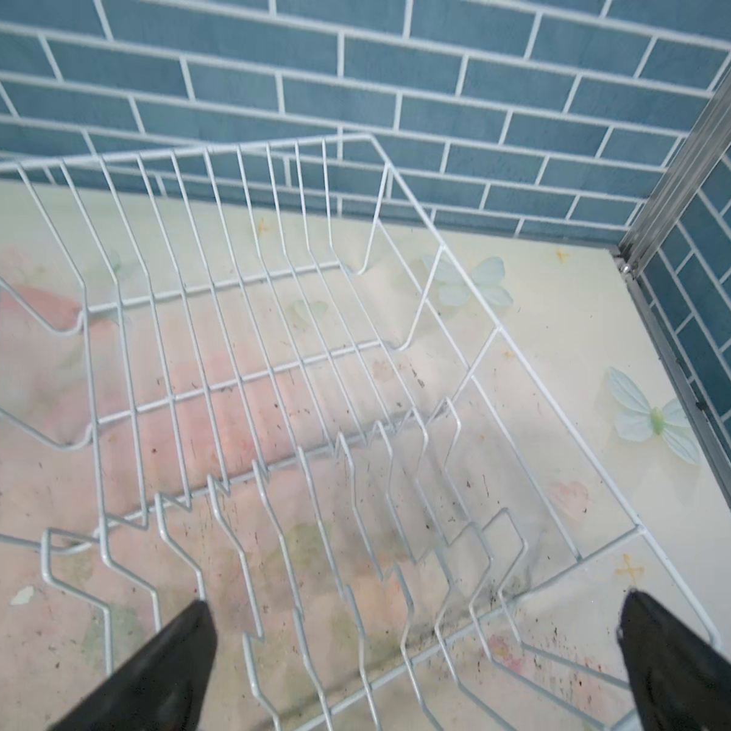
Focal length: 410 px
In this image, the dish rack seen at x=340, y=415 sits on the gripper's left.
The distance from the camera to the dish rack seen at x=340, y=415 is 36.1cm.
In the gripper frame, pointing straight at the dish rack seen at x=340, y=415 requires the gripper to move down.
